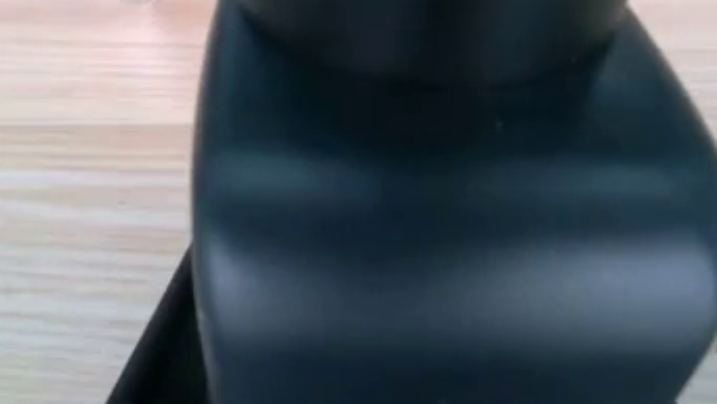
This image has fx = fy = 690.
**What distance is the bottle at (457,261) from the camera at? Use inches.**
1.9 inches

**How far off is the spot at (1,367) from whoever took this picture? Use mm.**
175 millimetres

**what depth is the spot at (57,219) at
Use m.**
0.224 metres

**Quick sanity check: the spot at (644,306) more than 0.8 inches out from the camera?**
yes

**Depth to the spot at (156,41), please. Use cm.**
31.7 centimetres

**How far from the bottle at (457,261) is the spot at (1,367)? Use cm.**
16.6 centimetres

